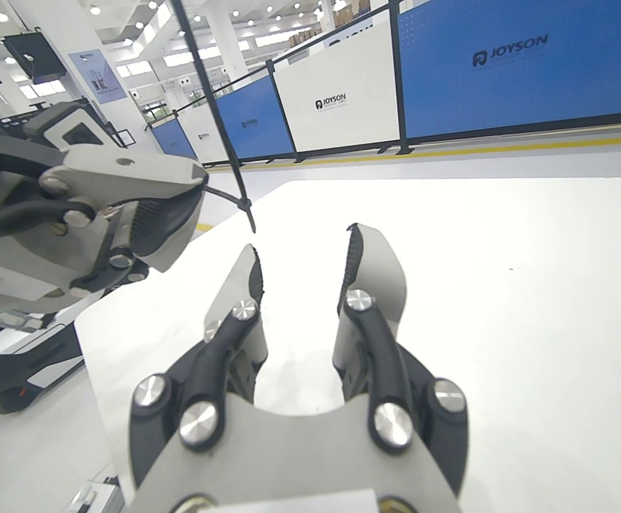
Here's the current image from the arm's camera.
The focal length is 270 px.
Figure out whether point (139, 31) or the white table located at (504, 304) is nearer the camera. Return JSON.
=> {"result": "white table located at (504, 304)"}
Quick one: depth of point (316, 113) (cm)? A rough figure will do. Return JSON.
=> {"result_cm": 270}
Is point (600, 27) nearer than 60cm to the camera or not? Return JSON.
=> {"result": false}
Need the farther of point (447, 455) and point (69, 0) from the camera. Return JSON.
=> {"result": "point (69, 0)"}
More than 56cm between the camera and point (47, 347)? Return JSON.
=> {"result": true}
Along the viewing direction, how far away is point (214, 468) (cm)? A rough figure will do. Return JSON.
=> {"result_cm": 6}
